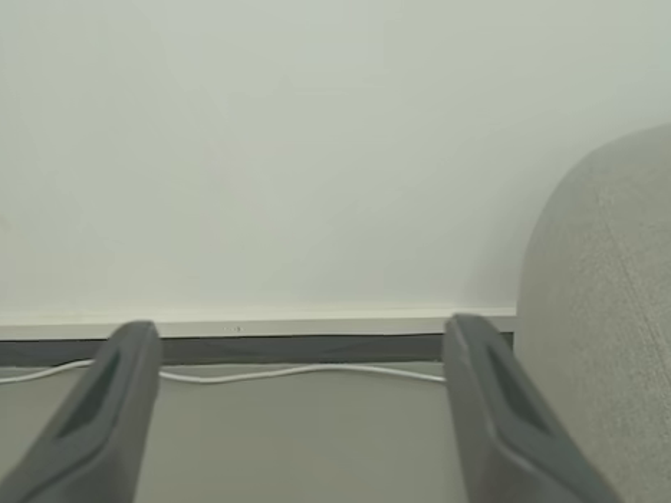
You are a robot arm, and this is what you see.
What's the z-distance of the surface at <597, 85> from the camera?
64.8 centimeters

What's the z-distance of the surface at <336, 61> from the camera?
65.6 centimeters

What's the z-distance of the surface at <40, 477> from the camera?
7.7 centimeters

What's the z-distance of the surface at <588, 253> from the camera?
42.8 centimeters

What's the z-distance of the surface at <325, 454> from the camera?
74.0 centimeters

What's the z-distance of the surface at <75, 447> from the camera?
8.3 centimeters

